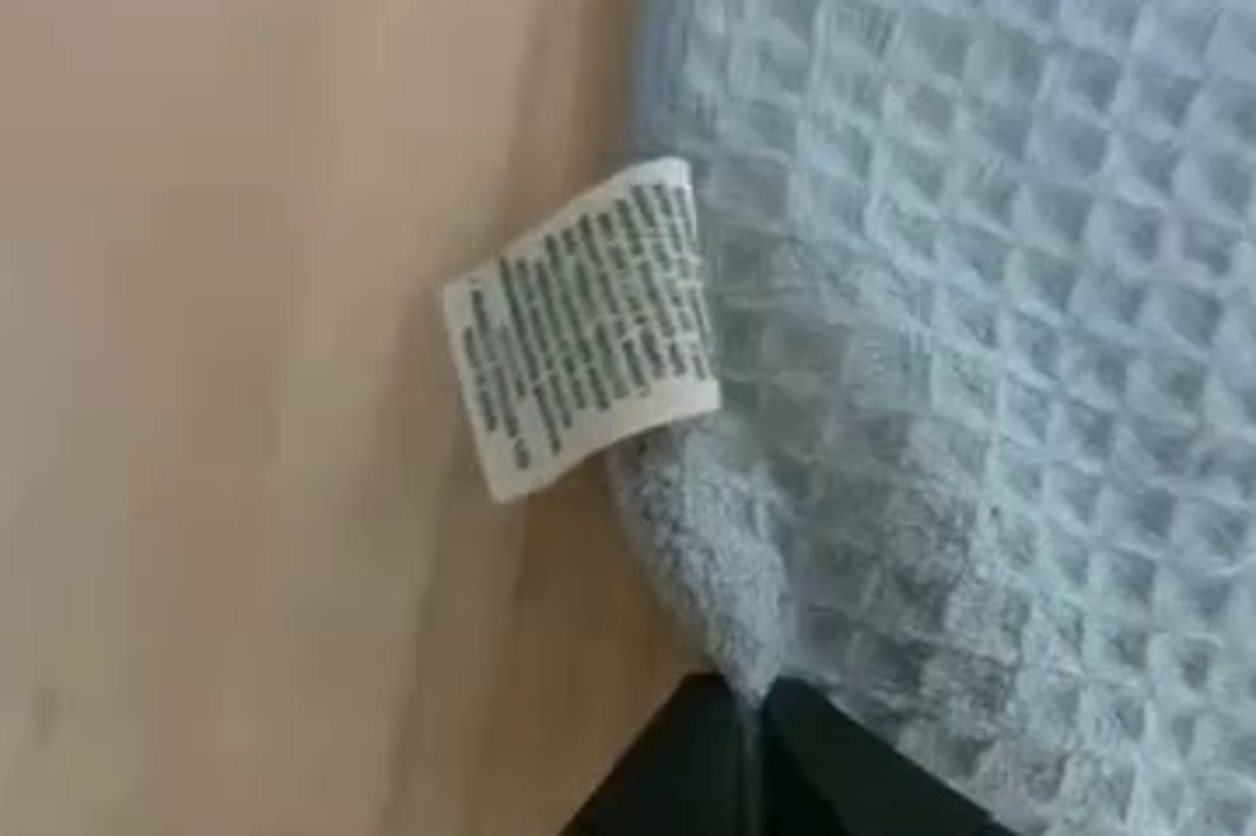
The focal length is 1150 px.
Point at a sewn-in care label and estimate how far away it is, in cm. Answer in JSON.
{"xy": [586, 320], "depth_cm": 10.6}
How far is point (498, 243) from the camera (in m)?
0.11
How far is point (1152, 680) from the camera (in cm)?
11.0
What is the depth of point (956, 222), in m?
0.11
